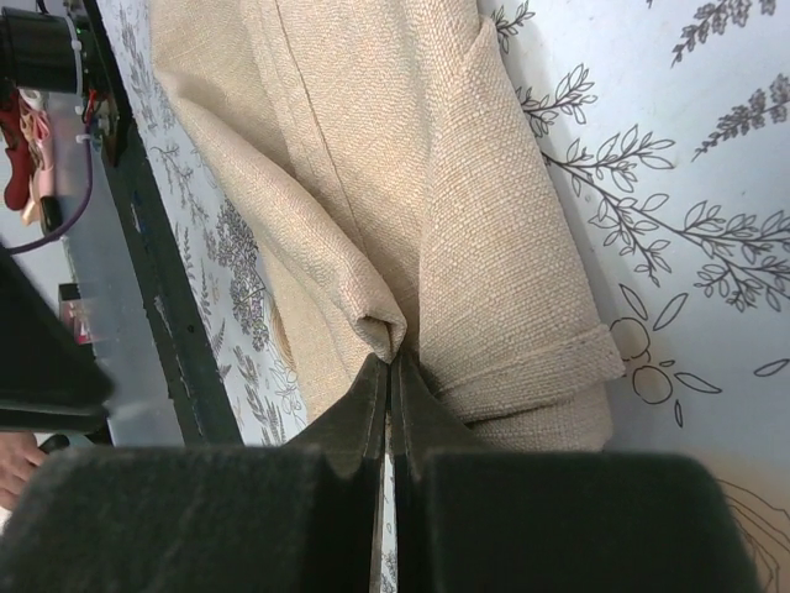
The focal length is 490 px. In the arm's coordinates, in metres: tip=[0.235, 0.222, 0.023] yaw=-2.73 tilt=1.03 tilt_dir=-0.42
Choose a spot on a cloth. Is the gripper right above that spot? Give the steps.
Cloth: at (361, 129)
Spot straight below the gripper: (419, 356)
Offset right in the image ≈ -0.012 m
Offset up in the image ≈ 0.070 m
Image right, in the arm's axes = (cos(yaw), sin(yaw)) = (cos(-2.73), sin(-2.73)) = (-0.916, -0.400)
Image up, in the arm's axes = (-sin(yaw), cos(yaw)) = (0.400, -0.916)
Move = offset right × image right + offset up × image up = -0.012 × (-0.916, -0.400) + 0.070 × (0.400, -0.916) = (0.039, -0.059) m
Target = tip + move = (0.235, 0.222) + (0.039, -0.059) = (0.274, 0.163) m
Distance to move = √(0.039² + (-0.059)²) = 0.071 m
Lined up (within 0.02 m)? 0.071 ≥ 0.02, so no
